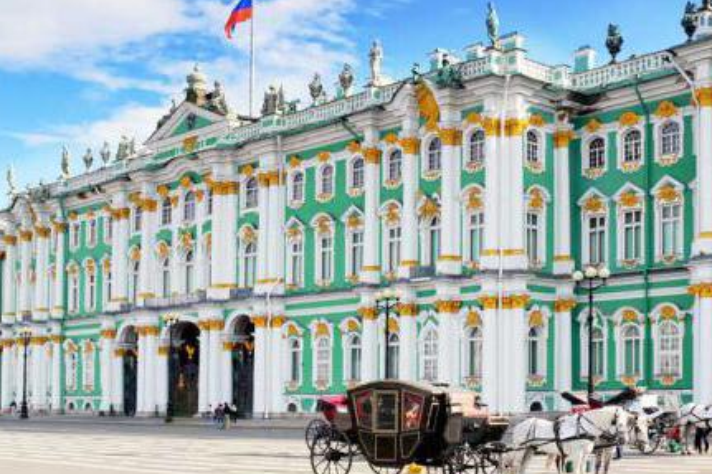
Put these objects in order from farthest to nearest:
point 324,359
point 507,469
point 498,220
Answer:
1. point 324,359
2. point 498,220
3. point 507,469

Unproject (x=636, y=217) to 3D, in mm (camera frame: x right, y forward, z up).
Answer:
(11207, 52583, 787)

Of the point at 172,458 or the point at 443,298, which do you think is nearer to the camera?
the point at 172,458

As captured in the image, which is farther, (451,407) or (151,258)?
(151,258)

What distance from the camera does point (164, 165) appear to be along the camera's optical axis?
74.1 metres

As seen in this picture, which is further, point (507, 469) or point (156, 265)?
point (156, 265)

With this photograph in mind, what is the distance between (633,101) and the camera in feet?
172

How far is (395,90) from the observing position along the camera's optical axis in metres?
58.5

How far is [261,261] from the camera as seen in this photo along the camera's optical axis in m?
66.3

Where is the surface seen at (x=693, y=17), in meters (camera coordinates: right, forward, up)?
(12.71, 49.38, 8.28)

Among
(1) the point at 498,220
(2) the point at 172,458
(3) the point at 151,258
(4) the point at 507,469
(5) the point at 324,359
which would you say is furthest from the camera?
(3) the point at 151,258

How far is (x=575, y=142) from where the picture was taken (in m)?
55.5

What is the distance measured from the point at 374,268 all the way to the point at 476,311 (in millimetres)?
7188

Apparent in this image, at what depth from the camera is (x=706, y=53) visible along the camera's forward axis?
157ft

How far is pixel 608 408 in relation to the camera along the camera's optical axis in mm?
21350

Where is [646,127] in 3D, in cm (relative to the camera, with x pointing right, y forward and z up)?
(1153, 5211, 432)

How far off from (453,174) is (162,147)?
2584 centimetres

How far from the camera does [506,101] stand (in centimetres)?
5322

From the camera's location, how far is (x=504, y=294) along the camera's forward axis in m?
52.6

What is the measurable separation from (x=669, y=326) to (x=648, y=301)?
134cm

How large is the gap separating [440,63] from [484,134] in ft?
14.4

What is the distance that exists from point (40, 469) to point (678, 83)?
100 feet

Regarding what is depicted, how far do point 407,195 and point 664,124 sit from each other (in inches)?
474
